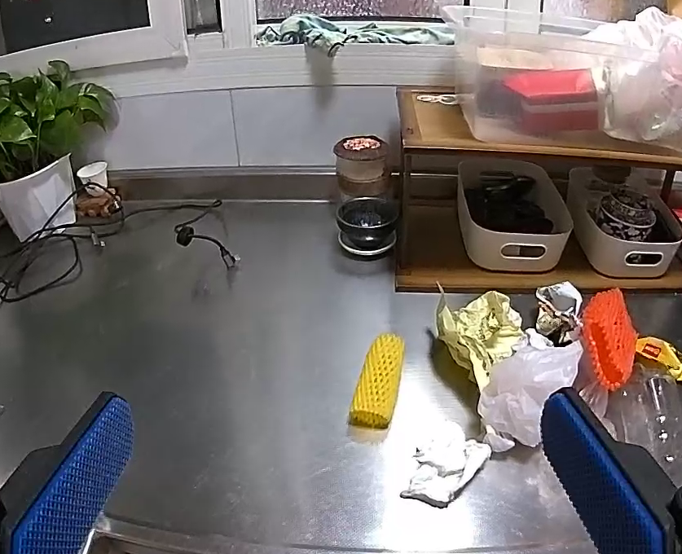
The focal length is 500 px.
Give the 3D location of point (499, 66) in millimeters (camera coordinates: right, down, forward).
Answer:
(170, -223, 482)

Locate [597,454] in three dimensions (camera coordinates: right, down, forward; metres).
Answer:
(0.049, 0.035, 0.084)

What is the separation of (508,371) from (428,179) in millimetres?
440

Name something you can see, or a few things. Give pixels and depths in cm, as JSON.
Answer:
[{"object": "steel counter", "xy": [194, 349], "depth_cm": 54.4}, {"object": "yellow foam sleeve", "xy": [379, 379], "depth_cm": 46.6}]

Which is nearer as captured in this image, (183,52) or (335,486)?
(335,486)

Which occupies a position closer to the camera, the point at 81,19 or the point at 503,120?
the point at 503,120

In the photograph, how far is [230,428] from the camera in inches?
18.09

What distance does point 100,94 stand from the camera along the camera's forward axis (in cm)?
71.0

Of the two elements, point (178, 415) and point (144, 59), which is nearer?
point (178, 415)

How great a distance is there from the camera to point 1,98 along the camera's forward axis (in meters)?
0.60

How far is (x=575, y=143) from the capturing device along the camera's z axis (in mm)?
508

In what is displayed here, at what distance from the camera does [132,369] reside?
1.703 ft

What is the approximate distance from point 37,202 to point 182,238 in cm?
29.0

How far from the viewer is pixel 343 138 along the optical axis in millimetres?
757

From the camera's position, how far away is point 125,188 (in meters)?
0.82

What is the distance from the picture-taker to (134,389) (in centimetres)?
49.5

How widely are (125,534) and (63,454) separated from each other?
14.28 inches

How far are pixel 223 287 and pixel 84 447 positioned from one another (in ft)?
1.82
